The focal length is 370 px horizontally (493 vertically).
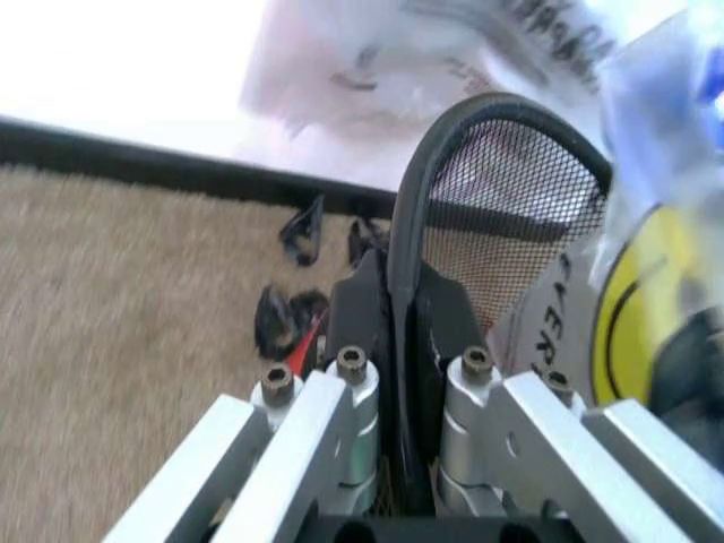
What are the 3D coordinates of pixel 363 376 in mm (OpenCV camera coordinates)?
(0, 19, 90)

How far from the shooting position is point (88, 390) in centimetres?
33.0

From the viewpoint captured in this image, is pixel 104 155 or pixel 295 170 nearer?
pixel 104 155

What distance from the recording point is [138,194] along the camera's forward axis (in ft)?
1.31

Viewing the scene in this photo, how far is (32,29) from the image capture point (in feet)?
0.86

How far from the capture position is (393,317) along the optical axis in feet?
0.37

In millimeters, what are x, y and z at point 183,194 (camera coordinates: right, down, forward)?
(-207, -70, 423)

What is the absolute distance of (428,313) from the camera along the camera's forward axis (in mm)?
104

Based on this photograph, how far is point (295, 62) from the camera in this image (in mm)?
221

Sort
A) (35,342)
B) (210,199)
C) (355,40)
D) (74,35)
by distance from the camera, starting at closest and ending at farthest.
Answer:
(355,40)
(74,35)
(35,342)
(210,199)

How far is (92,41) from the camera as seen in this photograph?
27.5cm

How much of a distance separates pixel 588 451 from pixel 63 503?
1.286 ft

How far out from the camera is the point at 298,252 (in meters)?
0.47

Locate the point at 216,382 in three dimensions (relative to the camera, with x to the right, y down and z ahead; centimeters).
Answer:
(-15.3, 8.6, 38.5)

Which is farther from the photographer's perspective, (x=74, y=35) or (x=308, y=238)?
(x=308, y=238)

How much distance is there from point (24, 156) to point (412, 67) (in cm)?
36.7

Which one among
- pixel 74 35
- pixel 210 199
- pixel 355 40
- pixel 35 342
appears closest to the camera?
pixel 355 40

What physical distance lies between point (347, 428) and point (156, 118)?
0.35m

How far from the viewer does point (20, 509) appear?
288 millimetres

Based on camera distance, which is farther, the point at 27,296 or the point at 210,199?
the point at 210,199

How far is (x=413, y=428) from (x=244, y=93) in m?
0.20

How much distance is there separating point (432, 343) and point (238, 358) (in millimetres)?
347

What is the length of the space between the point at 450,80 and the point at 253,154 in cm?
21.8
